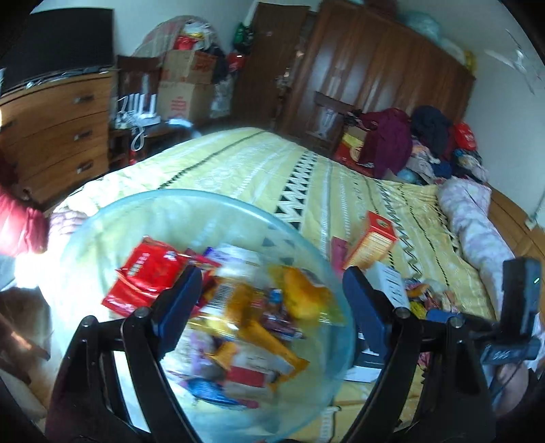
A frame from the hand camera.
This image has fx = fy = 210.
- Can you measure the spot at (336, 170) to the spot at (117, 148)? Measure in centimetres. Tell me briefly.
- As the crow flies, the spot at (336, 170) to the spot at (117, 148) is 142.7cm.
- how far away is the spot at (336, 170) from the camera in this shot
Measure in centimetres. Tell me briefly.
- Along the camera's viewing axis, the spot at (336, 170) is 113.3cm out.
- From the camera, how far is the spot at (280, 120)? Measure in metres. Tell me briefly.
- In this image, the depth of the spot at (280, 120) is roughly 2.083m.
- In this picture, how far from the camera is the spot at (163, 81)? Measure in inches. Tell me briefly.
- The spot at (163, 81) sits 46.8in from the camera.
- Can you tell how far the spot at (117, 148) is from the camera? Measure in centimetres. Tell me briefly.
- Along the camera's viewing axis, the spot at (117, 148) is 109.5cm out.
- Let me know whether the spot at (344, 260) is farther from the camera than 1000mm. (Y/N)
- N
